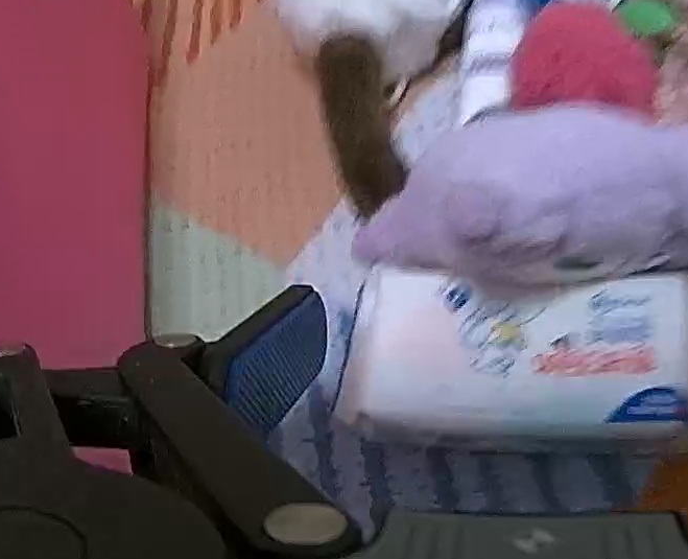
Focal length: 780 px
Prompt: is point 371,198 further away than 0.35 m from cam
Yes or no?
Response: No.

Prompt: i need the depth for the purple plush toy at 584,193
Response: Around 0.150 m.

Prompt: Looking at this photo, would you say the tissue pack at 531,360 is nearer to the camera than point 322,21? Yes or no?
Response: Yes.

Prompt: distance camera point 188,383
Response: Around 0.097 m.

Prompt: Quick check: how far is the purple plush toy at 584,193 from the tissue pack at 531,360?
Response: Around 0.045 m.

